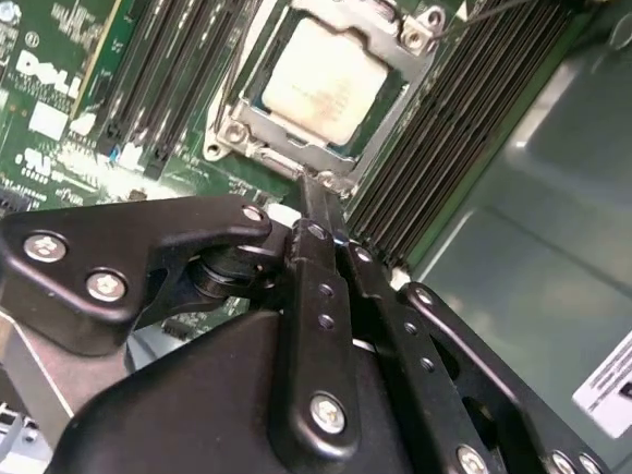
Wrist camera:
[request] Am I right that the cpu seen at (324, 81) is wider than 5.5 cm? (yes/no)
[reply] no
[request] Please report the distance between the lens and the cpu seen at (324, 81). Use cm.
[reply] 18.2
